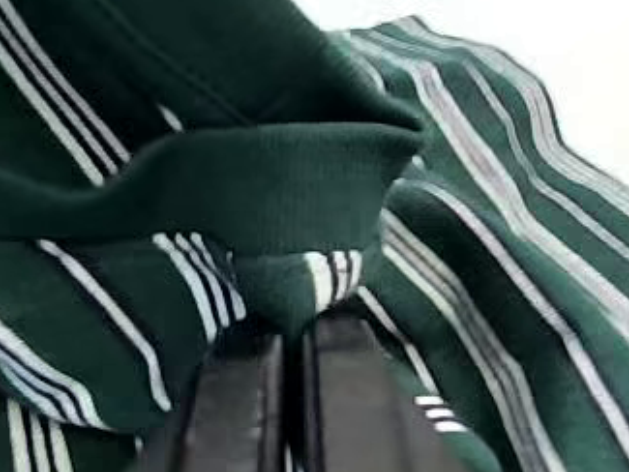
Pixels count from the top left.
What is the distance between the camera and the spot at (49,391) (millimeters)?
91 millimeters.
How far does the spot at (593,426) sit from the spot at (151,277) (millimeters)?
76 millimeters.
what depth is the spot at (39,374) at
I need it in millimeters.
87 millimeters.
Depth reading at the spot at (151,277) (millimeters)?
86 millimeters.
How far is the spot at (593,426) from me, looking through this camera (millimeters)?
97 millimeters.
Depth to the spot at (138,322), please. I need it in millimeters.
89 millimeters.
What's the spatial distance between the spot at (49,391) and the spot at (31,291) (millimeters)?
19 millimeters.
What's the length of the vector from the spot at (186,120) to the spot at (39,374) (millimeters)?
44 millimeters.
